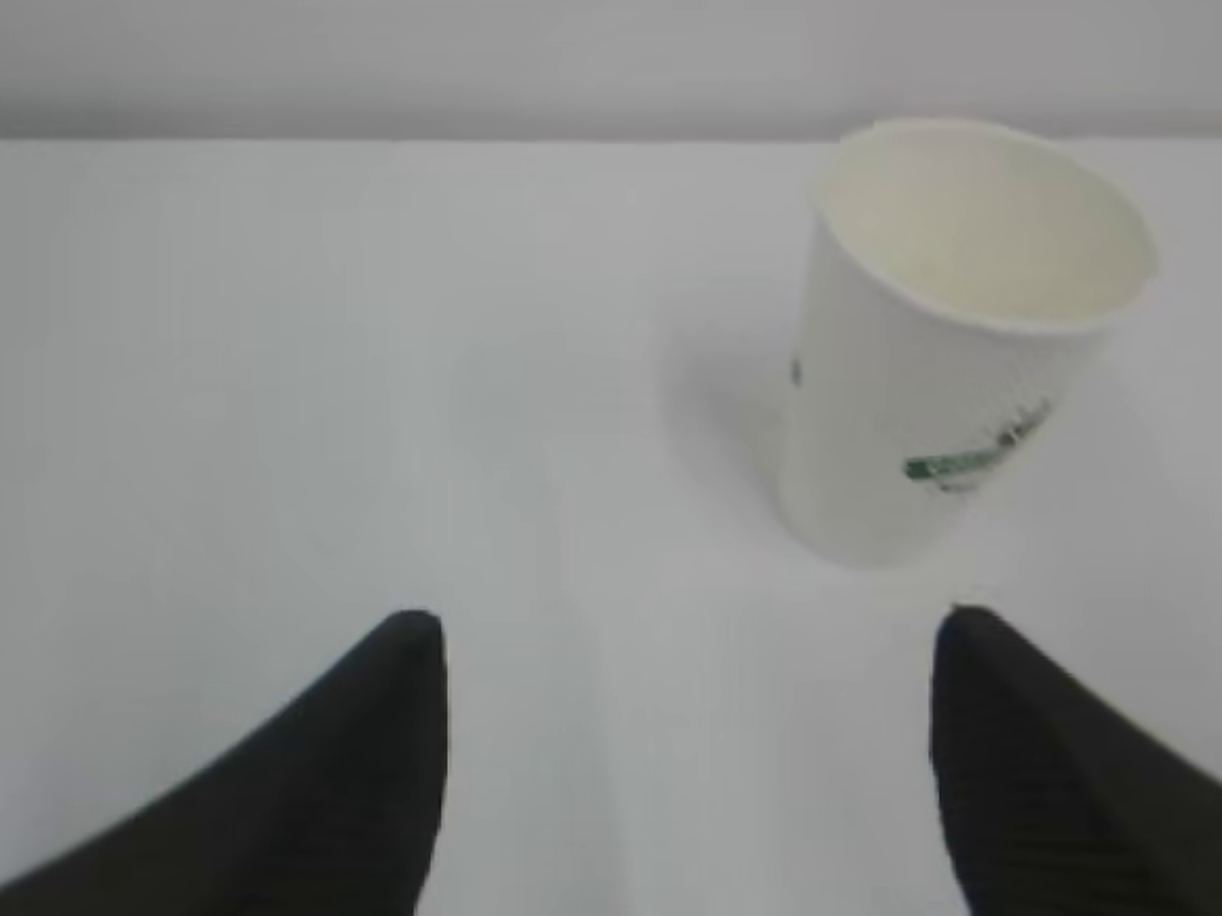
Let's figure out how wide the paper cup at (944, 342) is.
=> That'd be about 7.4 cm.
